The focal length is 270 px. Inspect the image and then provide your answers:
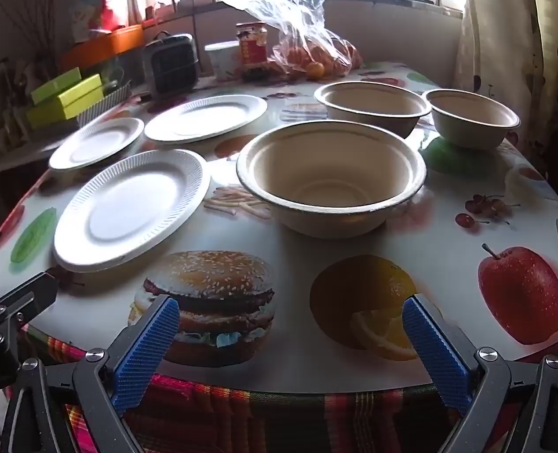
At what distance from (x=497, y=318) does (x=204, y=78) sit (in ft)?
2.417

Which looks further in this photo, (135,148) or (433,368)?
(135,148)

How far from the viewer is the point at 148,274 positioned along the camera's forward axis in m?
0.174

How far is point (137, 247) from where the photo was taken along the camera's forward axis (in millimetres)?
175

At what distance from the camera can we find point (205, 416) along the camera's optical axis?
112 mm

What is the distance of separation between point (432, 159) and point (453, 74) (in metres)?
0.677

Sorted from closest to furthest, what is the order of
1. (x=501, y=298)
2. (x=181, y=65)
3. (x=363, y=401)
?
(x=363, y=401) → (x=501, y=298) → (x=181, y=65)

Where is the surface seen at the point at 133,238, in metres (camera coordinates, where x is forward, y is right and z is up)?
(0.200, -0.120, -0.011)

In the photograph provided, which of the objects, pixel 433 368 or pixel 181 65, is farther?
pixel 181 65

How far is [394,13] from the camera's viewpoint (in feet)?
1.807

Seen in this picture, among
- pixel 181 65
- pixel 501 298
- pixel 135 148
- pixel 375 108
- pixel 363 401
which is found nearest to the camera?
pixel 363 401

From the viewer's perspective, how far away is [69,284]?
170mm

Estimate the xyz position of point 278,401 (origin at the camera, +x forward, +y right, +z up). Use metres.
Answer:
(0.113, -0.001, -0.086)

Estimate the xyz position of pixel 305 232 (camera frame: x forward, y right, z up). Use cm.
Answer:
(17.5, 1.7, -0.4)

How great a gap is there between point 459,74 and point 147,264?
89.9cm

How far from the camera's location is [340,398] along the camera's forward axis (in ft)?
0.361

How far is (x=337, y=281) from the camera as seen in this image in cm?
15.8

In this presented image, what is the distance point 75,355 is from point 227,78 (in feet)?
1.993

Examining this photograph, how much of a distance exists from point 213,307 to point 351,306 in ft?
0.262

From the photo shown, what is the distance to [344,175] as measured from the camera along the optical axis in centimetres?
22.7

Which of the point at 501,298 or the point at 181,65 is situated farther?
the point at 181,65

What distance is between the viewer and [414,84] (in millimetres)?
449

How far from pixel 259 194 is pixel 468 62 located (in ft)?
2.665
